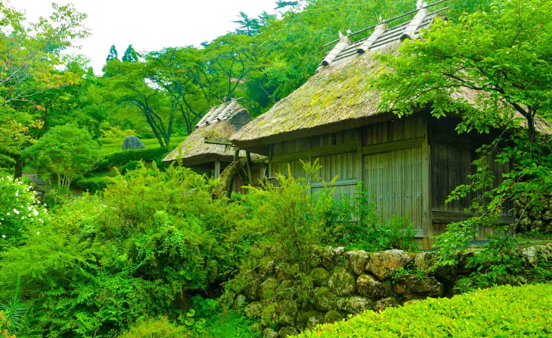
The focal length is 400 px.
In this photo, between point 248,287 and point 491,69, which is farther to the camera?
point 248,287

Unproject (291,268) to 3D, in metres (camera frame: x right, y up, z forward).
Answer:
(0.24, -1.59, 6.42)

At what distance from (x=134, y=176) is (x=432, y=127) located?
603 centimetres

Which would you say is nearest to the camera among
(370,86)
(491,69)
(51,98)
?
(491,69)

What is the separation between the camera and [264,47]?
822 inches

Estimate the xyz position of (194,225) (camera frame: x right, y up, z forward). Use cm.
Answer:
(-148, -103, 732)

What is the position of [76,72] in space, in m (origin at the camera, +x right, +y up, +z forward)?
(-12.08, 5.85, 24.33)

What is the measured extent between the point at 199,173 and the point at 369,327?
15212 millimetres

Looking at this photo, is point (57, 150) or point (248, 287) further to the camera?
point (57, 150)

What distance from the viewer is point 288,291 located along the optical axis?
6.54 m

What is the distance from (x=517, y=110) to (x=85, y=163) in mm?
23473

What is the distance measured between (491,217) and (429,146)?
9.27ft

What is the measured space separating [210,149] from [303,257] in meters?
9.51

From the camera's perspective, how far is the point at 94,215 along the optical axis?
7951 mm

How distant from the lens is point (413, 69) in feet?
16.2

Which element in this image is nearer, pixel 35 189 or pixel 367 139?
pixel 367 139

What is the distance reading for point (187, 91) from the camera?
91.0 ft

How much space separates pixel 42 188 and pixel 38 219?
1818cm

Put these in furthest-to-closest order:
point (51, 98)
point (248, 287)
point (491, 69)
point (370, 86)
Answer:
point (51, 98) → point (248, 287) → point (370, 86) → point (491, 69)

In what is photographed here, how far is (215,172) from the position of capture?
16.2 m

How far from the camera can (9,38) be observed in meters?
11.5

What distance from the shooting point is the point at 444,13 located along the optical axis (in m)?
13.1

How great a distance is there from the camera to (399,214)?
791cm
